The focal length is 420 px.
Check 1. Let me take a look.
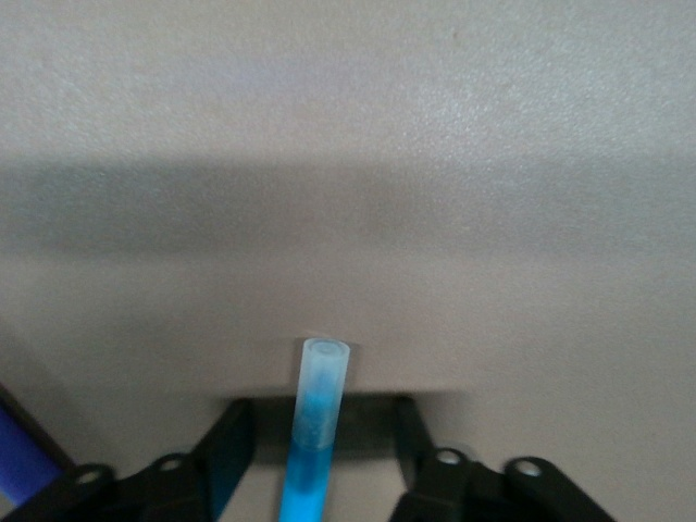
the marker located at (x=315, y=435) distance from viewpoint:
14.1 cm.
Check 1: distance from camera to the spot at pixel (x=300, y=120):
12.7 cm.
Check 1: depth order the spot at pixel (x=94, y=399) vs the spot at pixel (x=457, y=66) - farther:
The spot at pixel (x=94, y=399).
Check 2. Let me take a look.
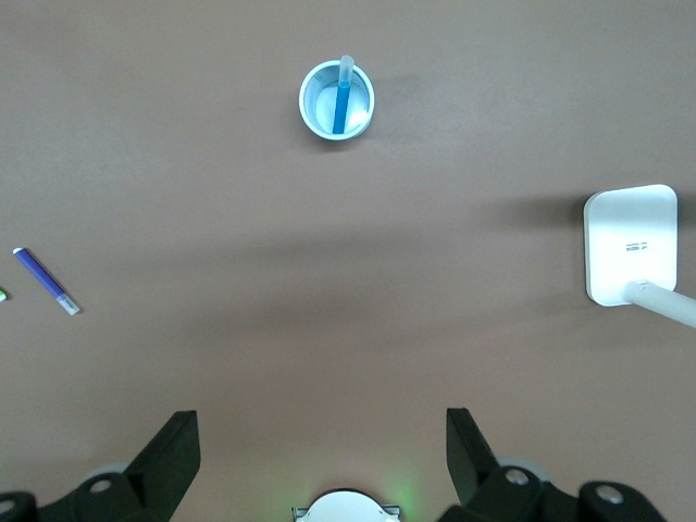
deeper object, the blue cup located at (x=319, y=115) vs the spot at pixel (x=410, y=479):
The spot at pixel (x=410, y=479).
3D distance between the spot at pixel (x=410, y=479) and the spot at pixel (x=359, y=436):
11.8 cm.
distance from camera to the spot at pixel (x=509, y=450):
69.3 cm.
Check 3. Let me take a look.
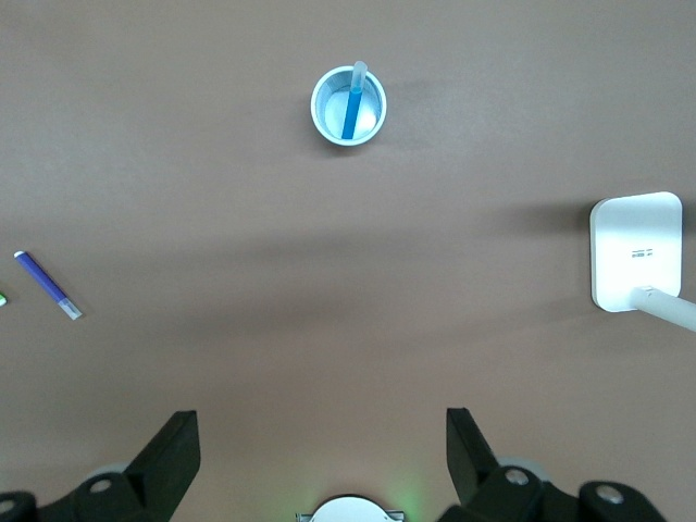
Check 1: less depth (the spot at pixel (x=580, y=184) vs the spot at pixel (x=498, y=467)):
The spot at pixel (x=580, y=184).
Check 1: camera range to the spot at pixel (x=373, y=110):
12.7 cm.
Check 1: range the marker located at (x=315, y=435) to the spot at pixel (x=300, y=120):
10.2 cm.
